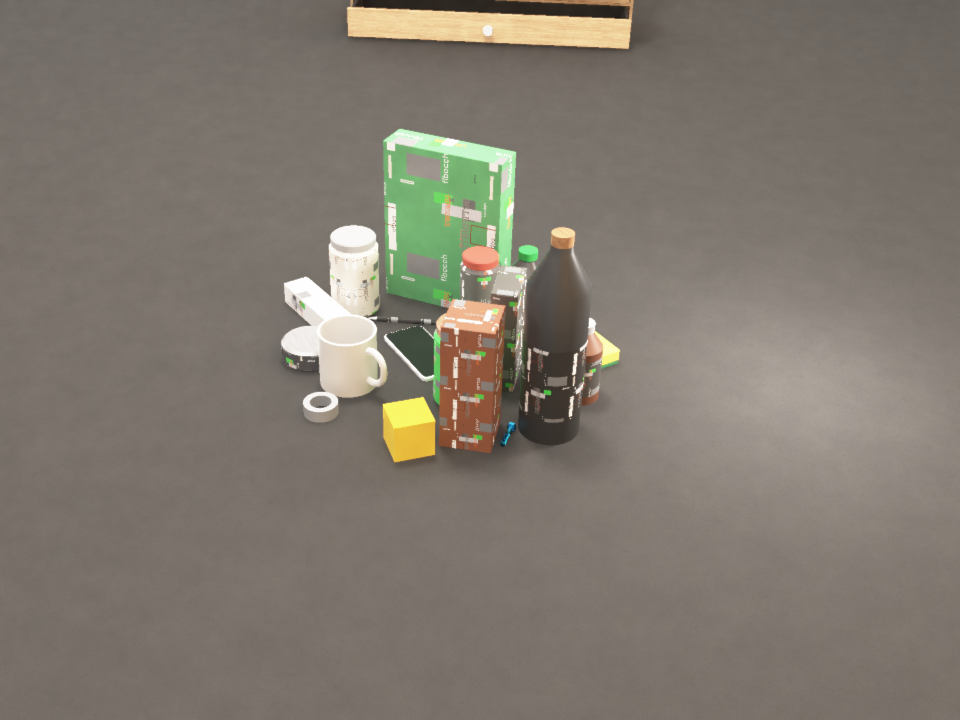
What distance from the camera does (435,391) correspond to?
163.7cm

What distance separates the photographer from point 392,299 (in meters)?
1.90

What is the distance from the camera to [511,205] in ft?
5.86

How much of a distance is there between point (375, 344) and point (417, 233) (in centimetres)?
26.5

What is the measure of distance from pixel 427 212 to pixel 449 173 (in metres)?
0.09

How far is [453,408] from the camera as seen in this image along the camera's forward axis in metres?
1.52

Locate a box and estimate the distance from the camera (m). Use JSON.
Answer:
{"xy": [442, 211], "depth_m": 1.788}

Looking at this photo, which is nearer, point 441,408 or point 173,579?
point 173,579

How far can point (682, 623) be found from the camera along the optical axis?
1299 millimetres

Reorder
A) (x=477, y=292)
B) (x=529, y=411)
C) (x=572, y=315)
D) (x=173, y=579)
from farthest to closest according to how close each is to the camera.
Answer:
(x=477, y=292) → (x=529, y=411) → (x=572, y=315) → (x=173, y=579)

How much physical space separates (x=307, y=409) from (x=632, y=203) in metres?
0.93

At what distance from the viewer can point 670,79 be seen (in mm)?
2871

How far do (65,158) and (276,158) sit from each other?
43.9 centimetres

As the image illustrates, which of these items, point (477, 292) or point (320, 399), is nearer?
point (320, 399)

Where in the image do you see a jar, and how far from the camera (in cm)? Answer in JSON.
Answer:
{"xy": [354, 270], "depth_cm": 178.7}

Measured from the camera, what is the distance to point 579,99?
273.0cm

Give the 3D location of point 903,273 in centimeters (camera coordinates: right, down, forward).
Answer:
(76.8, -15.7, 203.0)

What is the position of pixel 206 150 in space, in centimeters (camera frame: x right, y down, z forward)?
(-58.8, -45.0, 240.6)

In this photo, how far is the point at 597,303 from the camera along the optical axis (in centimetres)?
190.9
